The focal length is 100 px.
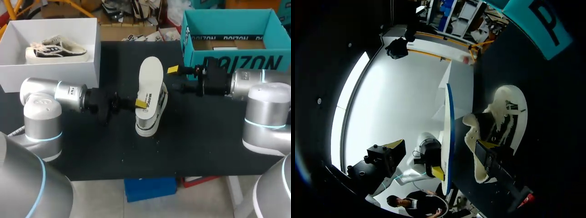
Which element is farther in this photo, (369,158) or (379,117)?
(379,117)

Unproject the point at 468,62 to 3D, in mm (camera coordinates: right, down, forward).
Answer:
(685, -1139, 2121)

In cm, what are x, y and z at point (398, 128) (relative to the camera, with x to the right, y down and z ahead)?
(-73.4, 35.0, 150.7)

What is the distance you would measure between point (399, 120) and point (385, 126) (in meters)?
0.303

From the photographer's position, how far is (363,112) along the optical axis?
140.6 cm

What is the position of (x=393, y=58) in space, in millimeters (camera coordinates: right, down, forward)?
(-835, -858, 1350)

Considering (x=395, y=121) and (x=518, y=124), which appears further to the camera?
(x=395, y=121)

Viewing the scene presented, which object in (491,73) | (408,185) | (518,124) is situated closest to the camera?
(518,124)

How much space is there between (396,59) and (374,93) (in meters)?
0.872

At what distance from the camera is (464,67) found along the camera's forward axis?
1.642 feet

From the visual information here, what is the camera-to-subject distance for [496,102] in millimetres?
171

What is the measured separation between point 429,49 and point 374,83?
56.79 inches

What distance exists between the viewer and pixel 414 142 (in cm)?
151.6

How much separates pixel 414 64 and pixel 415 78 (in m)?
0.344

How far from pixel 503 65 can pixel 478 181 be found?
0.367 meters

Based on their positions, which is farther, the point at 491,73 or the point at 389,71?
the point at 389,71

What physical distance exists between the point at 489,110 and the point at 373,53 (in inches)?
107.26

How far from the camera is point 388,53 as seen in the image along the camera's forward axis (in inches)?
50.44

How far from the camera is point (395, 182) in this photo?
3.807 ft

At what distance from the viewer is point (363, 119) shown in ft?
4.510

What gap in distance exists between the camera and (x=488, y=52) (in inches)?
14.53

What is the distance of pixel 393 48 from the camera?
3.771ft

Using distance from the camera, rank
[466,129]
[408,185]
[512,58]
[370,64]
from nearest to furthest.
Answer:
1. [512,58]
2. [466,129]
3. [408,185]
4. [370,64]
